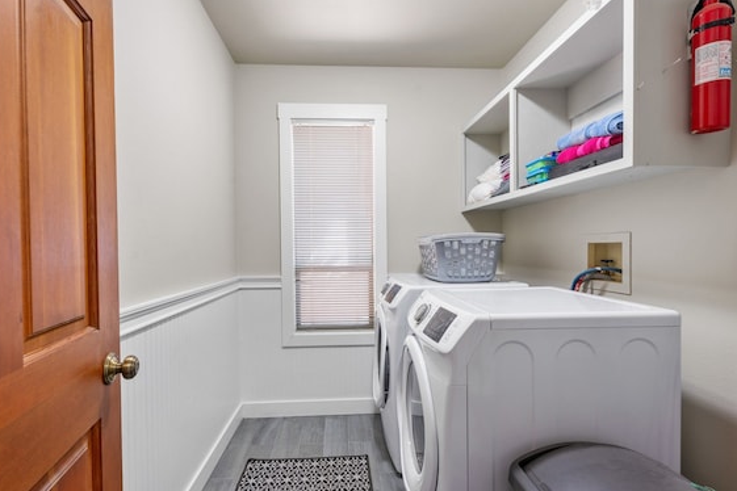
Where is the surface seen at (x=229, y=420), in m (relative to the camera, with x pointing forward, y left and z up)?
(2.22, 0.86, -1.08)

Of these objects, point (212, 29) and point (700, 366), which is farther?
point (212, 29)

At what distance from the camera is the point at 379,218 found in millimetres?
2578

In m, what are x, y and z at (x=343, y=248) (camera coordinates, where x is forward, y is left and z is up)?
(2.60, 0.18, -0.02)

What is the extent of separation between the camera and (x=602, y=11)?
1148 millimetres

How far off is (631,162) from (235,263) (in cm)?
222

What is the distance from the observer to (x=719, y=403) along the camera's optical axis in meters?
1.10

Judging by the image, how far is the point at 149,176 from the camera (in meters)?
1.30

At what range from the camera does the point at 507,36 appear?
222cm

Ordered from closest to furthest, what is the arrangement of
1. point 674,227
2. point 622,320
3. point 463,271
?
point 622,320
point 674,227
point 463,271

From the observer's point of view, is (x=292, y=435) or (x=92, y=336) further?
(x=292, y=435)

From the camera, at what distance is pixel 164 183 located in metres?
1.43

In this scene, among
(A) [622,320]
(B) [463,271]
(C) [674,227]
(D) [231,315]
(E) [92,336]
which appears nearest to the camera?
(E) [92,336]

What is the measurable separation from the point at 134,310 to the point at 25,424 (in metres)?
0.64

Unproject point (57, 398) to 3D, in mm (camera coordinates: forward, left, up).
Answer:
(632, 554, -272)

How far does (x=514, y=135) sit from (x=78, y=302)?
1747 mm

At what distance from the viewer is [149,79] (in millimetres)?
1316

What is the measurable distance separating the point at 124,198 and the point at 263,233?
4.60ft

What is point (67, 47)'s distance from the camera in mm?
684

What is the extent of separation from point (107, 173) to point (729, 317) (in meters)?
1.68

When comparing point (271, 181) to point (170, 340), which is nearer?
point (170, 340)

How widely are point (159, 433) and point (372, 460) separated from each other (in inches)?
44.6

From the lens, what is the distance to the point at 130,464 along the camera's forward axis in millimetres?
1152
